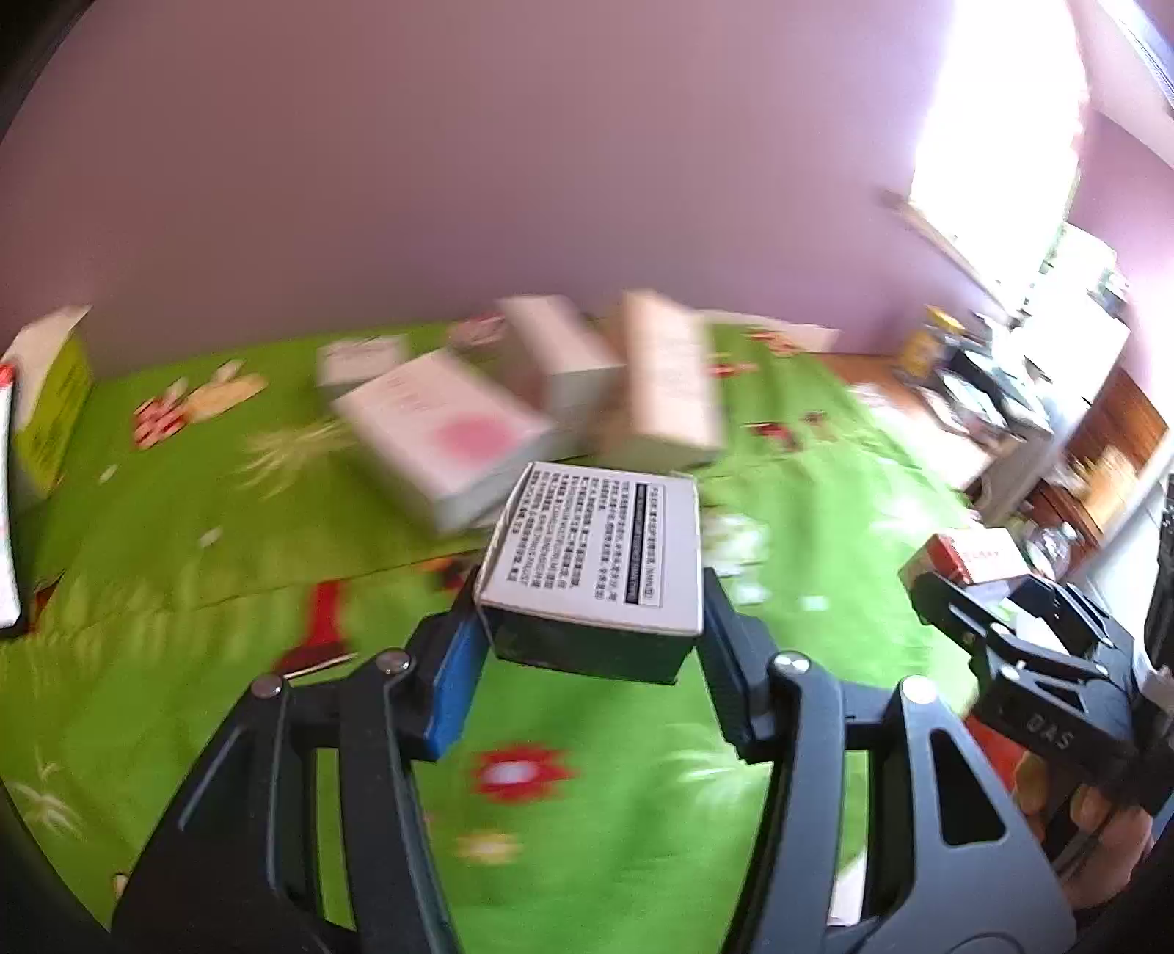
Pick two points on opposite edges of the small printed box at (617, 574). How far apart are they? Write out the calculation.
Actual size: about 4.9 cm
Opposite edges: (484, 560), (701, 583)
Apparent size = sqrt((701 - 484)^2 + (583 - 560)^2) = 218 px
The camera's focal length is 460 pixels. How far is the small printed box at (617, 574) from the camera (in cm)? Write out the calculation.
Distance from the camera = focal length * actual size / apparent size = 460 * 4.9 / 218 = 10.3 cm
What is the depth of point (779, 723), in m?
0.064
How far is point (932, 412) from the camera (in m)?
0.585
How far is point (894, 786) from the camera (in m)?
0.046
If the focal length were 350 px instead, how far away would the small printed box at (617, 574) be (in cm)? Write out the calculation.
Distance from the camera = focal length * actual size / apparent size = 350 * 4.9 / 218 = 7.9 cm
